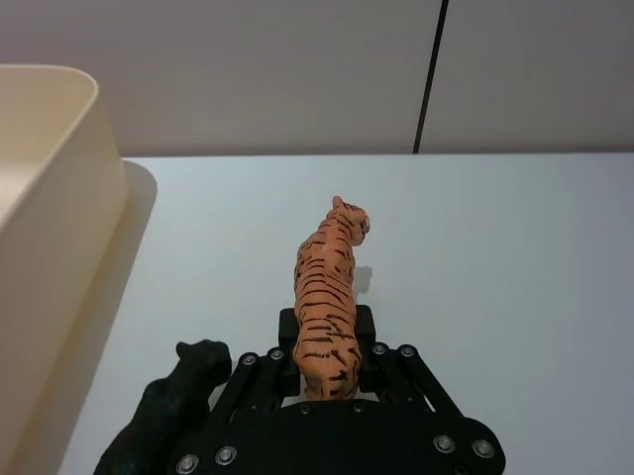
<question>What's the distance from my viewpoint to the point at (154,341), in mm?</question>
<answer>Approximately 197 mm.</answer>
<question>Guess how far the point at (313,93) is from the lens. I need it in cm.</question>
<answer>It's about 28.2 cm away.</answer>
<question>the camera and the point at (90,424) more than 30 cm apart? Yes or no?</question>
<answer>No.</answer>
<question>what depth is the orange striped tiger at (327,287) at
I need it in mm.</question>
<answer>I'd estimate 157 mm.</answer>
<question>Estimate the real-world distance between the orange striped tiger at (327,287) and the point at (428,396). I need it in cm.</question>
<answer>It comes to 5.4 cm.</answer>
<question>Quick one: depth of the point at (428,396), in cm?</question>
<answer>The depth is 12.9 cm.</answer>
